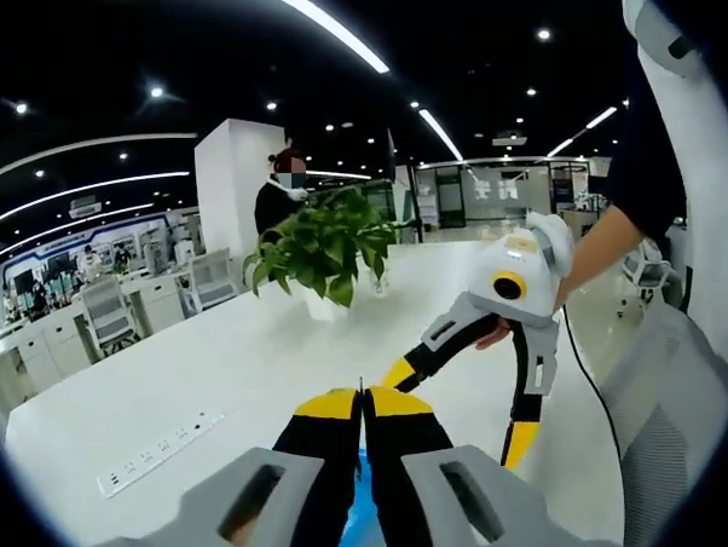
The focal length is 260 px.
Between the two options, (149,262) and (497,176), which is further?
(497,176)

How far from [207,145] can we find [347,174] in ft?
10.119

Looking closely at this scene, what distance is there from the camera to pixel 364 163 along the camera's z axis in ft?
16.884

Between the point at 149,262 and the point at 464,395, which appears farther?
the point at 149,262

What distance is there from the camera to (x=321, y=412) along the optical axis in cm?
8.5

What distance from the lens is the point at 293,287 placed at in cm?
106.5

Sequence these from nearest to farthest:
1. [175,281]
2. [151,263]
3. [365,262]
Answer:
1. [365,262]
2. [175,281]
3. [151,263]

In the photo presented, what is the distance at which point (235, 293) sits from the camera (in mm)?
2413

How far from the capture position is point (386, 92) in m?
3.035

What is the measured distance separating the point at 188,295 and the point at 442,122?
4.916 meters

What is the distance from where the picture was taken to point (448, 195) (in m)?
5.416

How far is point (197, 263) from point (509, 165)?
6.069 metres

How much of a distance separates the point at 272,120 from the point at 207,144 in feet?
3.535

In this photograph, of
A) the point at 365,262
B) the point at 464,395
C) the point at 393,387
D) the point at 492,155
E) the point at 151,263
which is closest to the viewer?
the point at 393,387

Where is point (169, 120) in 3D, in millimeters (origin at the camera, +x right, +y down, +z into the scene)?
(-2605, -2065, 2212)

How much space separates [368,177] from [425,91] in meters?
2.461

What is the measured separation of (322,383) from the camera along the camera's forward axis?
1.376ft

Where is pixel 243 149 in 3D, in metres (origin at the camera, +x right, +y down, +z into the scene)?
(-1.583, -1.638, 2.818)

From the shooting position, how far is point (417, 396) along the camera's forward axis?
0.356 meters

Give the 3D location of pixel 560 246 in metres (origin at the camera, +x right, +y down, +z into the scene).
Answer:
(0.143, -0.020, 0.145)

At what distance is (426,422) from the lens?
7.3 centimetres

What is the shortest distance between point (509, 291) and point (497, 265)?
21 millimetres

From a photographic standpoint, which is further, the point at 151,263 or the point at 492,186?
the point at 492,186
